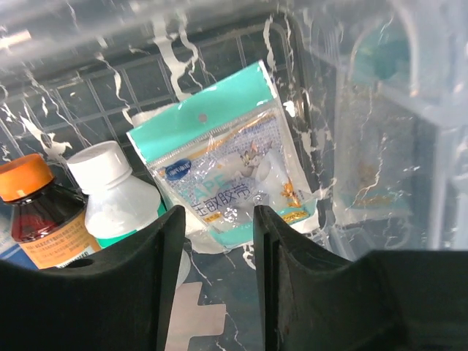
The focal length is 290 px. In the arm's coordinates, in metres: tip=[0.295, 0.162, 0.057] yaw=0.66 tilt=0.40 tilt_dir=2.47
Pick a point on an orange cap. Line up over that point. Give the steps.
Orange cap: at (23, 175)
Going straight down, the gripper lands at: (222, 192)
Error right in the picture ≈ -0.109 m
Error up in the picture ≈ 0.010 m
Picture right, in the arm's axes = (cos(yaw), sin(yaw)) = (cos(0.66), sin(0.66)) = (0.790, 0.613)
Picture up, in the arm's axes = (-sin(yaw), cos(yaw)) = (-0.613, 0.790)
Move = error right × picture right + error up × picture up = -0.109 × (0.790, 0.613) + 0.010 × (-0.613, 0.790) = (-0.092, -0.059) m
New position = tip + move = (0.295, 0.162) + (-0.092, -0.059) = (0.203, 0.103) m
Length of the move = √((-0.092)² + (-0.059)²) = 0.109 m
Lined up already (within 0.02 m)? 0.109 ≥ 0.02, so no
